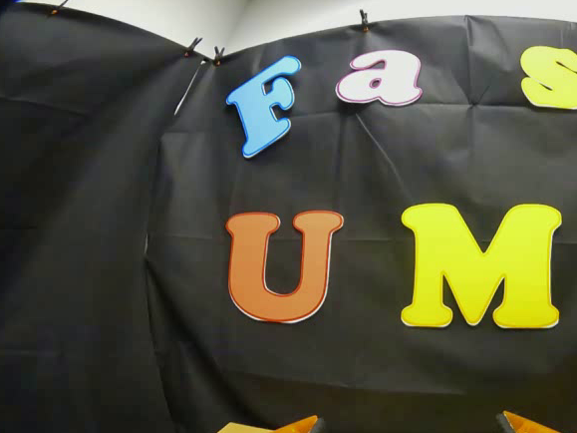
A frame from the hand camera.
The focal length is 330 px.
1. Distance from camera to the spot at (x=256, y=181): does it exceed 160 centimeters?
no
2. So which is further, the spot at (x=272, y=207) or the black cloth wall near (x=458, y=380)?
The spot at (x=272, y=207) is further.
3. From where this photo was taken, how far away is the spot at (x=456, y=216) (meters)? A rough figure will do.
It's roughly 0.54 meters from the lens.
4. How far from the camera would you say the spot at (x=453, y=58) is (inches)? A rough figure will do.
About 25 inches from the camera.
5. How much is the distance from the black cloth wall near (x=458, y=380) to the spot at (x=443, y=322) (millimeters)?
Roughly 140 millimeters.
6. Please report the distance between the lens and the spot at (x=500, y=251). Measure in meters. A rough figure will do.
Close to 0.48 meters.
